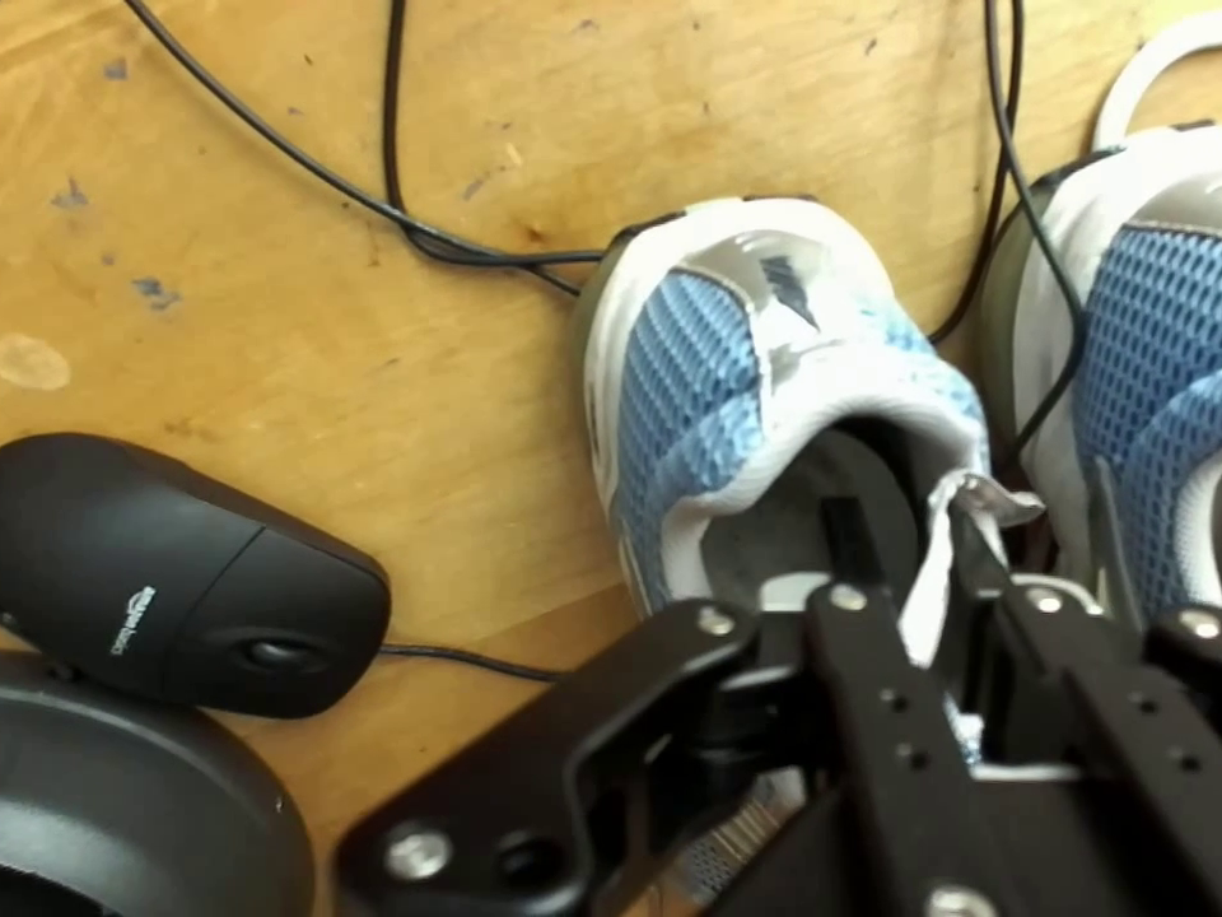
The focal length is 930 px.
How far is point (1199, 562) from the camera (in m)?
0.197
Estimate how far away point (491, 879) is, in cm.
8.3
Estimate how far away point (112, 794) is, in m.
0.244
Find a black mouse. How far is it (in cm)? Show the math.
Pixel: (173, 587)
Opposite edges: (112, 685), (212, 480)
Apparent span = sqrt((212 - 112)^2 + (685 - 480)^2) = 228 px
Actual span ≈ 5.8 cm
Distance from the camera = focal length * actual span / apparent span = 930 * 5.8 / 228 = 23.7 cm
